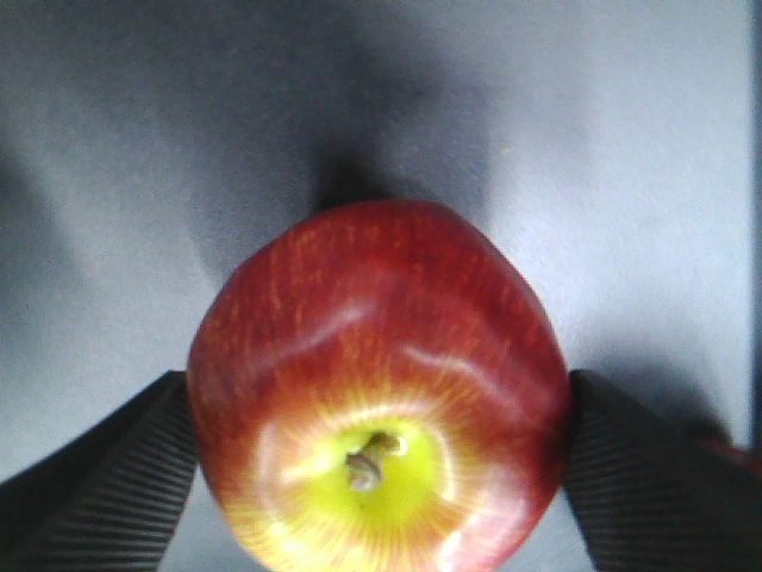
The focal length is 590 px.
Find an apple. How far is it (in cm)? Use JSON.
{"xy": [379, 393], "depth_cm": 8.9}
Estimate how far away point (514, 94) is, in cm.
14.6
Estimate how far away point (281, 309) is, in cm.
9.5
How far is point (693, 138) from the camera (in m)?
0.151
